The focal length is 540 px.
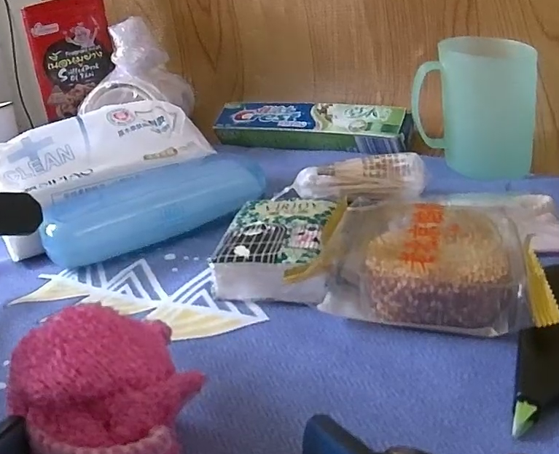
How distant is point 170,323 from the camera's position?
0.234 m

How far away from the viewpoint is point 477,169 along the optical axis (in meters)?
0.409

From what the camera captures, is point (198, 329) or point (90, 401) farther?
point (198, 329)

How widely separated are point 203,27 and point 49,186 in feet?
1.182

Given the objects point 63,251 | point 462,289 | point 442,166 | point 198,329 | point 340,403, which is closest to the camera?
point 340,403

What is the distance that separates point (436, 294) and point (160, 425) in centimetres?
12.4

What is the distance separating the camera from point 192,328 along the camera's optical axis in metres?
0.229

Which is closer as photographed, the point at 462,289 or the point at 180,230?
the point at 462,289

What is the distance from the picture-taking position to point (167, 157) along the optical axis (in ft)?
1.164

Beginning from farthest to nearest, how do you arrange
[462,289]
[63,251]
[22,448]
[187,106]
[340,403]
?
[187,106] → [63,251] → [462,289] → [340,403] → [22,448]

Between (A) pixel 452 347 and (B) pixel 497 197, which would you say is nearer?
(A) pixel 452 347

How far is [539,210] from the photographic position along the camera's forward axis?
0.966 feet

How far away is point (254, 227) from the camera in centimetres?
26.8

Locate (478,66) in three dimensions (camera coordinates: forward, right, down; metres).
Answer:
(0.371, 0.150, -0.120)

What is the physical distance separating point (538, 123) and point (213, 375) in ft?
1.304

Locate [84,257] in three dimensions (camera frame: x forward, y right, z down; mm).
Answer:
(287, -108, 16)

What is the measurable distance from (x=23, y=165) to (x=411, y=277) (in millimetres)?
260

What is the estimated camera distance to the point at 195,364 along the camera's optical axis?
0.204 meters

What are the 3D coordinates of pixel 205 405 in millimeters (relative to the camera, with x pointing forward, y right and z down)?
(181, -25, 62)

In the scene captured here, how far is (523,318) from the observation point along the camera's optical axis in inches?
7.47

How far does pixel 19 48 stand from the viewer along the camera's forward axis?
766 millimetres

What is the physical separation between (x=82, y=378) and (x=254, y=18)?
0.524 meters
